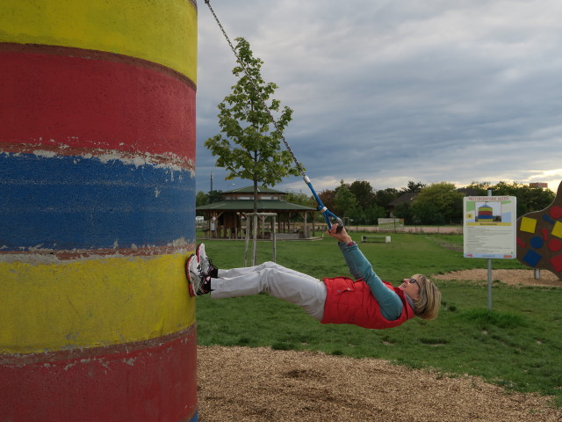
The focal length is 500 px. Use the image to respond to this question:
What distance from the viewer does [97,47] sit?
3.38m

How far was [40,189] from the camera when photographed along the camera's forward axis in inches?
127

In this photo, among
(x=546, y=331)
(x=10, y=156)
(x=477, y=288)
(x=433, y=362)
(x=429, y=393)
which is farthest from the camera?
(x=477, y=288)

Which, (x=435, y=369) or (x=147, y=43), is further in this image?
(x=435, y=369)

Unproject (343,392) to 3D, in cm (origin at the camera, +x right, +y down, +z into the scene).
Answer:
(76, 219, 601)

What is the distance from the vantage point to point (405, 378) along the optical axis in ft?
21.5

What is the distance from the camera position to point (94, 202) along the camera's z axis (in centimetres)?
336

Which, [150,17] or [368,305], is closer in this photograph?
[150,17]

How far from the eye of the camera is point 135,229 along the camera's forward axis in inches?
140

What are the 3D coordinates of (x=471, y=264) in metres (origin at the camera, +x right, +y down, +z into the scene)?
(7.65, 2.13, 19.95)

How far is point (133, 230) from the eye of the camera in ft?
11.6

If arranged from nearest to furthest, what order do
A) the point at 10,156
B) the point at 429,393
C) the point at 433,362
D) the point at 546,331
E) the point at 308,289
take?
1. the point at 10,156
2. the point at 308,289
3. the point at 429,393
4. the point at 433,362
5. the point at 546,331

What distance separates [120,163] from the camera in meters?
3.46

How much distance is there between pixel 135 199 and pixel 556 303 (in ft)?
36.9

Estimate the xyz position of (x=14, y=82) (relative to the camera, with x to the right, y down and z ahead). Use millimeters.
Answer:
(-1706, -823, 3188)

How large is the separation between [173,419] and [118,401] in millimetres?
627

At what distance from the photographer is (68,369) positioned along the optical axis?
328 centimetres

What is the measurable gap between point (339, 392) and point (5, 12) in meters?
5.09

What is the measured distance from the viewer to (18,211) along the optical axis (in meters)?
3.20

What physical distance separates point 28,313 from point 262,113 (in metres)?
10.1

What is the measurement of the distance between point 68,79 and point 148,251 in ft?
4.24

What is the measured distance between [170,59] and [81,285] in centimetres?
181

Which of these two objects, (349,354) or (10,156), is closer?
(10,156)
